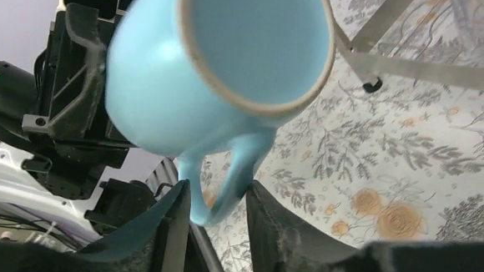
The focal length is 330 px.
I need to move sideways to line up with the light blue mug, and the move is 0.1 centimetres to the right.
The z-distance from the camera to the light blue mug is 9.3 centimetres.
